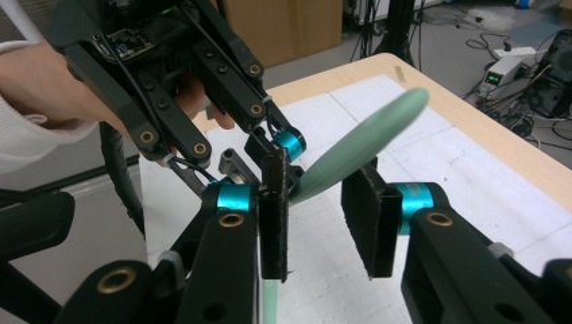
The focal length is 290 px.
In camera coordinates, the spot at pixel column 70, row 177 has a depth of 136.9 cm.
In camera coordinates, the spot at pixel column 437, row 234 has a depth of 6.4 cm.
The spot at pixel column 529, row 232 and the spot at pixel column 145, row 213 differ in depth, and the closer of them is the spot at pixel column 529, row 232.
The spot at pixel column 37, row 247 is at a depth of 38.8 cm.
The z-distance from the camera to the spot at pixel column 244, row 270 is 5.5 cm.
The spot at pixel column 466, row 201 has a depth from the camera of 38.4 cm.
